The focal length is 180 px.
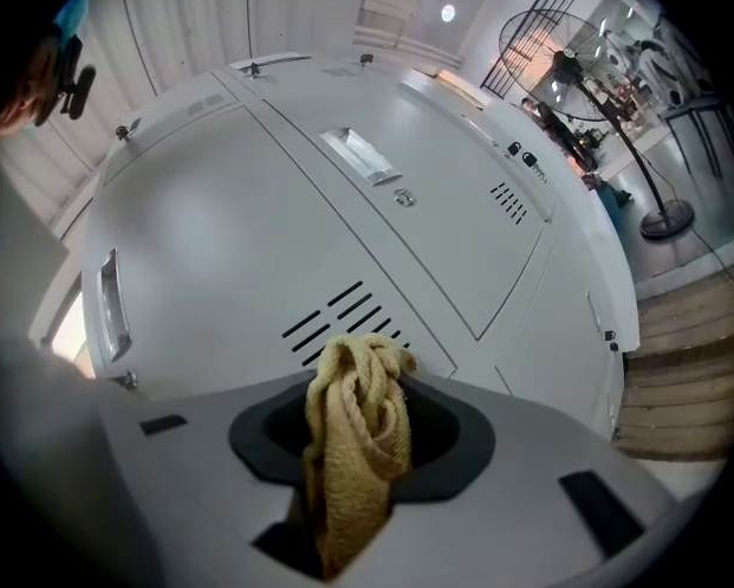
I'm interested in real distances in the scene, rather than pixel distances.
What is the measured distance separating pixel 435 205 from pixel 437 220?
0.02m

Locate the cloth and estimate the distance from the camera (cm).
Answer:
(358, 426), 7.1 cm

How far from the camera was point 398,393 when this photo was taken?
0.09m

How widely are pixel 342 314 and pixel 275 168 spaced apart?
5.86 inches

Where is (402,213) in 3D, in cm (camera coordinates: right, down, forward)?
(3.2, -7.2, 15.1)

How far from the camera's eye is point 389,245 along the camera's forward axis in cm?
14.0

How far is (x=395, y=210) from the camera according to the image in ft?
0.49

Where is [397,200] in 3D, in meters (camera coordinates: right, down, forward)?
(0.029, -0.087, 0.153)

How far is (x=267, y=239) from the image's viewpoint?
4.70 inches

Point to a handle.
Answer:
(110, 302)

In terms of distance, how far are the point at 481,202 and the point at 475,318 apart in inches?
5.79

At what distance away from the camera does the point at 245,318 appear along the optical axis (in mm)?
104

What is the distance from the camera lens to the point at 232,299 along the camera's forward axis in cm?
10.5

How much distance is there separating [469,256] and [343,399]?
0.527 feet

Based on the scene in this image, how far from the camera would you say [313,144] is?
0.494 feet

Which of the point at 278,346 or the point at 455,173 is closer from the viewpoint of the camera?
the point at 278,346

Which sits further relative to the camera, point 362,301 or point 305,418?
point 362,301

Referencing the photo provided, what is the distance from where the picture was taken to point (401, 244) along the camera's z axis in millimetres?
142

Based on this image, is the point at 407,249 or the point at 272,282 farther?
the point at 407,249
